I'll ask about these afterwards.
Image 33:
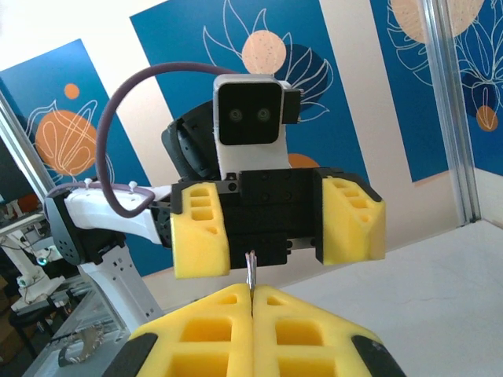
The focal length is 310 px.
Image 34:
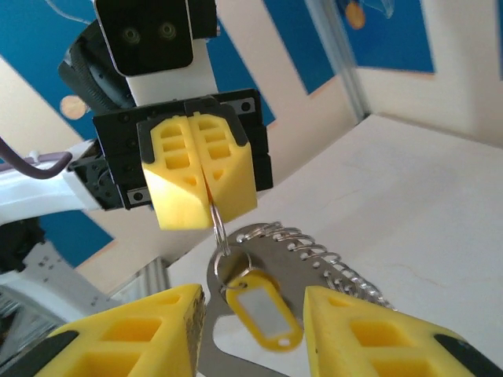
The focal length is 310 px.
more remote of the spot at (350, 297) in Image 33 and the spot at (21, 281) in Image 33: spot at (21, 281) in Image 33
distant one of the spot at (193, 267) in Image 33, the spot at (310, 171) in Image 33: spot at (310, 171) in Image 33
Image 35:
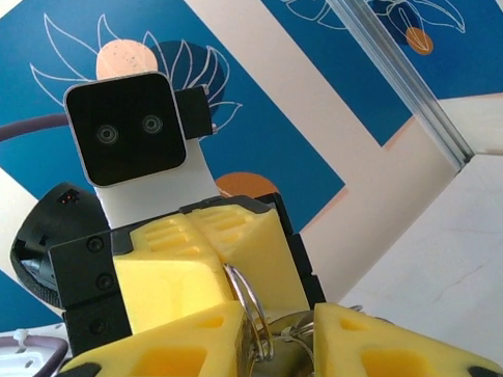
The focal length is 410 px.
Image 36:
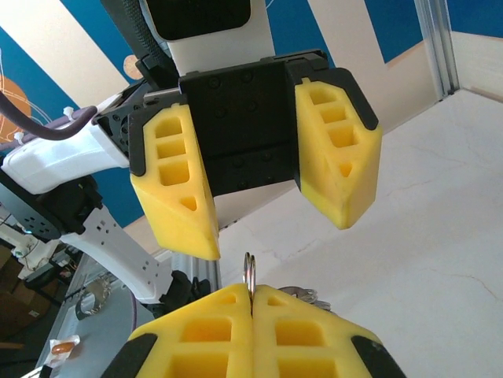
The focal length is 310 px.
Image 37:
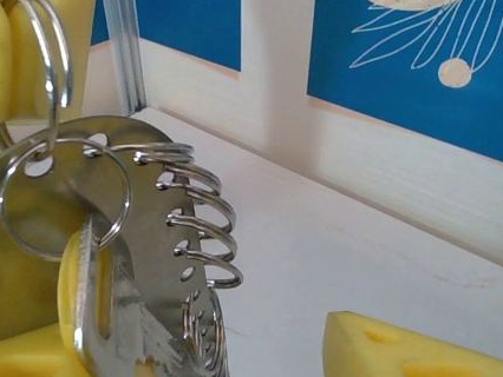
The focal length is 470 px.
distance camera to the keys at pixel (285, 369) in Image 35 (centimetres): 10.2
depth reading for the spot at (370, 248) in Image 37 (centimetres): 61.3
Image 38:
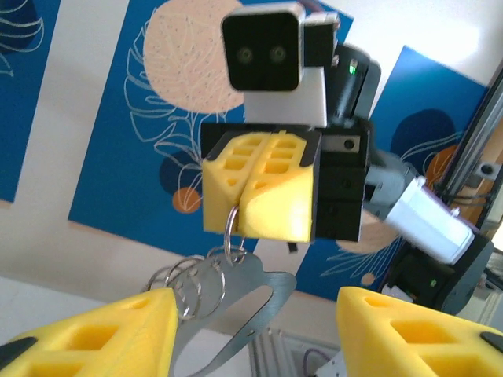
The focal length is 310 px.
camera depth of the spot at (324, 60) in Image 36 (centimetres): 14.3
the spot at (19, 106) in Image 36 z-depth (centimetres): 65.7
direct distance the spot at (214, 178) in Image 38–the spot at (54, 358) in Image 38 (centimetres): 8.2
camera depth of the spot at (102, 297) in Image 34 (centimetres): 51.8
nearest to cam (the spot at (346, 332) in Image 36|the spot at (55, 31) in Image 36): spot at (346, 332) in Image 36
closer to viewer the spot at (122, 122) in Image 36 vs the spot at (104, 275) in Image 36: spot at (122, 122) in Image 36
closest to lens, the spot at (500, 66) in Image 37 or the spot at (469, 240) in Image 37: spot at (500, 66) in Image 37
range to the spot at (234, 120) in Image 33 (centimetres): 19.8
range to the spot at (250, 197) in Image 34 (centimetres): 14.1
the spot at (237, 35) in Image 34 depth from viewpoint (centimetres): 72.0
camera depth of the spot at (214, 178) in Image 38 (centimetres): 12.9
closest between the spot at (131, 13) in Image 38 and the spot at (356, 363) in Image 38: spot at (356, 363) in Image 38
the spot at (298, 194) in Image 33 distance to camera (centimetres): 21.2
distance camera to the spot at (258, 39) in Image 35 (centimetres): 73.8
